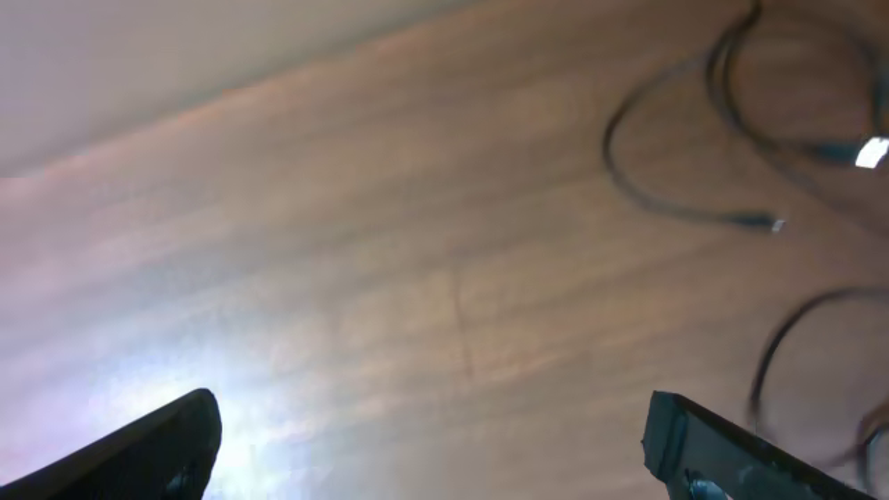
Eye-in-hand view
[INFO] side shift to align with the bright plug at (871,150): Right: 333 millimeters
